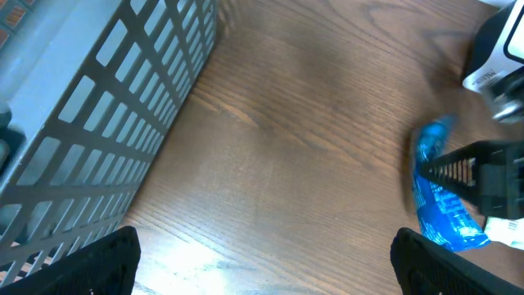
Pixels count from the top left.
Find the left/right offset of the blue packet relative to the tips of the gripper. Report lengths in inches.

9.1 right

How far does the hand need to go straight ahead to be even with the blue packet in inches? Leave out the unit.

7.0

